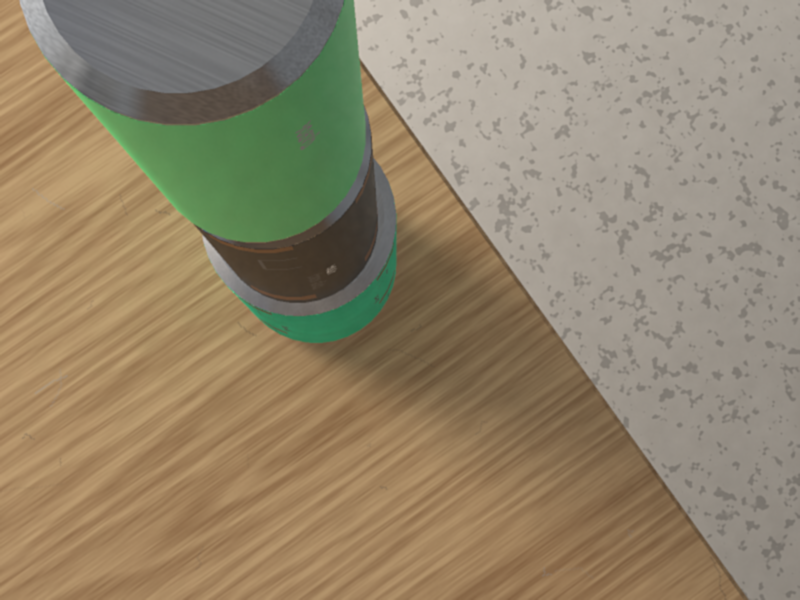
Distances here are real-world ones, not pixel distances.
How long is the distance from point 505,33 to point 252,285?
88.6 centimetres

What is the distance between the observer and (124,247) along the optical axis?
0.621m

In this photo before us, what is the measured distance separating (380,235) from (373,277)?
0.047 ft

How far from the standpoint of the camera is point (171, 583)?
606mm

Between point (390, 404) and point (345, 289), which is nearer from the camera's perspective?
point (345, 289)

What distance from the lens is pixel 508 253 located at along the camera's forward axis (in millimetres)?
1293

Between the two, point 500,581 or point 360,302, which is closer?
point 360,302

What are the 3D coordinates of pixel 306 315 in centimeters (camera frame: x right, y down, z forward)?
(-3.1, 0.5, 50.0)

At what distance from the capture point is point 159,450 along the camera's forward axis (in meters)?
0.612

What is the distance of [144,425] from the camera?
61.3cm

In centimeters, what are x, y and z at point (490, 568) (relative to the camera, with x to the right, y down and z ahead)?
(3.7, 10.9, 60.7)

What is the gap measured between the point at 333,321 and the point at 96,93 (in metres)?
0.308

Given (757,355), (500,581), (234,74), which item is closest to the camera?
(234,74)

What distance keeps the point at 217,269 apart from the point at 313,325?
0.166 ft

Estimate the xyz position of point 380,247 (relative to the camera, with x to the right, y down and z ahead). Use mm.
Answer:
(-7, -18, 499)

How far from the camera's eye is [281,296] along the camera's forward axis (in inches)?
18.69

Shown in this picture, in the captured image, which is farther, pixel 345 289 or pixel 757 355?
pixel 757 355

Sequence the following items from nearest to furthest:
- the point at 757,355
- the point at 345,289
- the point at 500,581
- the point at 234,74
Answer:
1. the point at 234,74
2. the point at 345,289
3. the point at 500,581
4. the point at 757,355

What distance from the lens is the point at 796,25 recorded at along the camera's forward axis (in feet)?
4.317

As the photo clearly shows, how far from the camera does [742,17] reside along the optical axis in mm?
1316

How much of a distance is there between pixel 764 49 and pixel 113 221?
2.758ft

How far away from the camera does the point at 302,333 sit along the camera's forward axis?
569mm

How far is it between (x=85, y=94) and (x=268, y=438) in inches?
15.33
